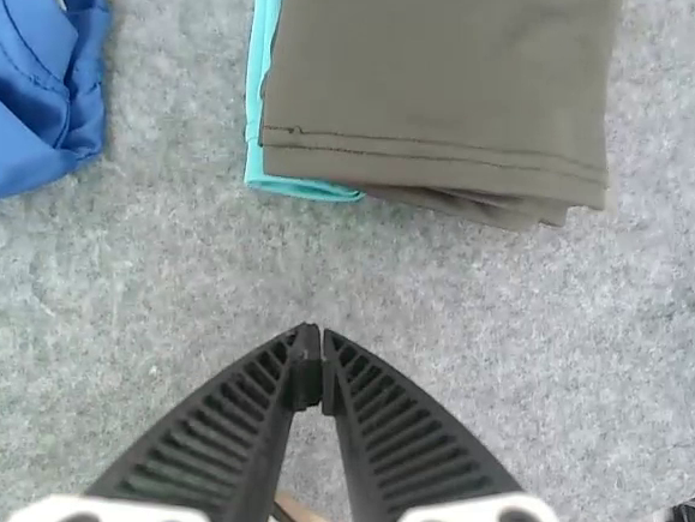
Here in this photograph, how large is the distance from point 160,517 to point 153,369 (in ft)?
0.583

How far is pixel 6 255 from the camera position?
0.226 metres

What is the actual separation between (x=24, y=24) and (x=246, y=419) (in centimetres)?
18.2

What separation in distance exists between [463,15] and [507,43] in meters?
0.022

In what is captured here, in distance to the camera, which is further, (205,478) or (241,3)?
(241,3)

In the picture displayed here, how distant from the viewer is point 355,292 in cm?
25.6

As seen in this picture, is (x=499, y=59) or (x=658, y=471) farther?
(x=658, y=471)

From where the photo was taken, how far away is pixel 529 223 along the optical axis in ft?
0.789

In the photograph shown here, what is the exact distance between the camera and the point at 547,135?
8.93 inches

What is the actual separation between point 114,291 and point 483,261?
0.172 m

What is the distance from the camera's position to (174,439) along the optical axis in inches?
3.54

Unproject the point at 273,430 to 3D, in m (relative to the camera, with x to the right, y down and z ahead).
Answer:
(-0.014, 0.031, 0.100)

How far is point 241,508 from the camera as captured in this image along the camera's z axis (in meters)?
0.080

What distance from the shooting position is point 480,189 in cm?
21.6

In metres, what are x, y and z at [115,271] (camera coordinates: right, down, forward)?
(-0.099, 0.005, 0.235)

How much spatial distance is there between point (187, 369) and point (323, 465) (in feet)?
0.249

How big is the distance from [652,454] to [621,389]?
4.0cm

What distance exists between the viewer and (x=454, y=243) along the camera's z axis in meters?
0.267

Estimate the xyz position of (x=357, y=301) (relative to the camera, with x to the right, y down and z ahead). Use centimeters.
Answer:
(0.5, 1.9, 25.6)

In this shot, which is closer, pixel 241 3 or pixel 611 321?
pixel 241 3

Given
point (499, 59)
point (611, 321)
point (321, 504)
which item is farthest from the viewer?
point (611, 321)

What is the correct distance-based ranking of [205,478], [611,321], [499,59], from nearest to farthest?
[205,478] → [499,59] → [611,321]

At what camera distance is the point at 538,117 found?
22.7cm
